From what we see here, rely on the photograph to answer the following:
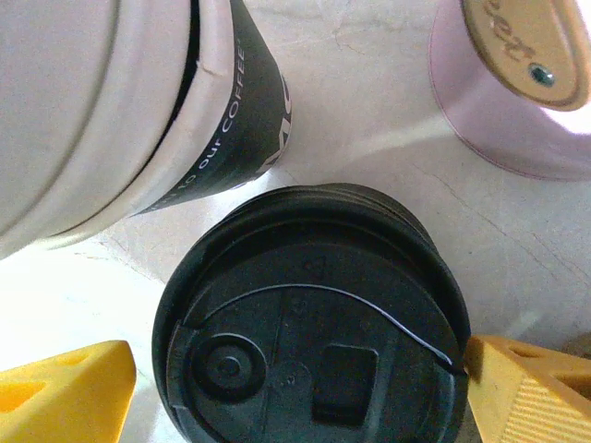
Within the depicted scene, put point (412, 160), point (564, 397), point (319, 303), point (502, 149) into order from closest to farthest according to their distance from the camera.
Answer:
point (564, 397), point (319, 303), point (502, 149), point (412, 160)

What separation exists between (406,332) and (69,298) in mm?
196

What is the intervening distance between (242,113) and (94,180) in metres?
0.044

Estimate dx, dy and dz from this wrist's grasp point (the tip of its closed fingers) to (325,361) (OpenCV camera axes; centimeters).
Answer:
(0.7, -0.2, -0.6)

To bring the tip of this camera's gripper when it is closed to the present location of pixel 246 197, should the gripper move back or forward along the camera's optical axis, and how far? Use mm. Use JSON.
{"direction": "forward", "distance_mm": 80}

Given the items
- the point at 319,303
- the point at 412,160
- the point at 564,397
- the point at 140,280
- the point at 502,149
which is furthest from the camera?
the point at 140,280

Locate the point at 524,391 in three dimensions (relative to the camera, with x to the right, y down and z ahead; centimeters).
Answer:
(4.6, 3.3, 7.0)

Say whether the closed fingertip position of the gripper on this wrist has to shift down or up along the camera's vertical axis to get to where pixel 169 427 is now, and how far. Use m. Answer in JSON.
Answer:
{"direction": "down", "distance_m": 0.077}

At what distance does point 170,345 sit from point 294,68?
0.418ft

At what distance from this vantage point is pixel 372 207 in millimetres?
99

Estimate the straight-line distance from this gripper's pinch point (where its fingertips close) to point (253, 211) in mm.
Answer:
40

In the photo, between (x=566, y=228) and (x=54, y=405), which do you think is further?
(x=566, y=228)

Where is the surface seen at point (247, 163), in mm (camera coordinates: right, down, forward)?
(-14, -19, 116)

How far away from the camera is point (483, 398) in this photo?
0.279 ft

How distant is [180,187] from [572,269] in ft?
0.505

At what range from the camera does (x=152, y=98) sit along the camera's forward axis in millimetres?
51

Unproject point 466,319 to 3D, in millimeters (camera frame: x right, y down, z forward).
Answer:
(47, 26, 98)

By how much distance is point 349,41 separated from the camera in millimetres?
156

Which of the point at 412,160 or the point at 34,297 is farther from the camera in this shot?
the point at 34,297

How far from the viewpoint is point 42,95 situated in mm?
37

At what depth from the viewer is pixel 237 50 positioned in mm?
76

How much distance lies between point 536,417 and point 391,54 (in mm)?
137

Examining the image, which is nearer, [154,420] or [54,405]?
[54,405]

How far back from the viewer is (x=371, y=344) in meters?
0.085

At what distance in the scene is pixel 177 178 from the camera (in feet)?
0.247

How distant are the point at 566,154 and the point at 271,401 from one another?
99mm

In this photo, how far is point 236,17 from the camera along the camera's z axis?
7.6 cm
